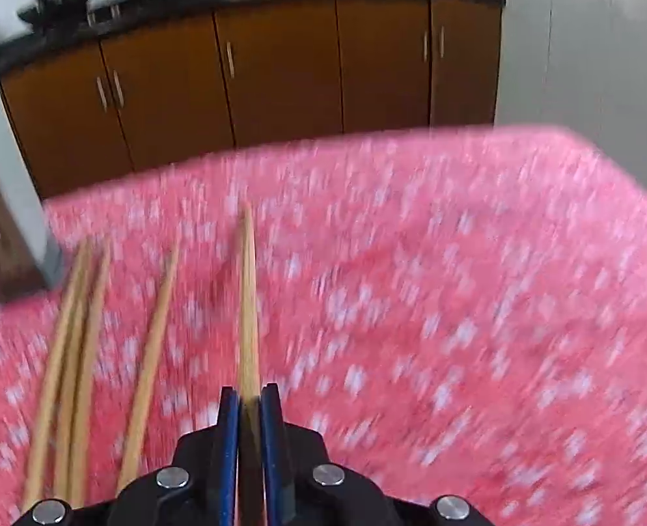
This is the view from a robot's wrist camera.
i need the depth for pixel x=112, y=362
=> About 7.2 in from the camera.
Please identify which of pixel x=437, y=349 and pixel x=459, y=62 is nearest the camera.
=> Pixel x=437, y=349, I think.
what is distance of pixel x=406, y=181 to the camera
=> Pixel x=406, y=181 sits about 13.0 in away.
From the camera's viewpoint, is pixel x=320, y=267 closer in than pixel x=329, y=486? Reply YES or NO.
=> NO
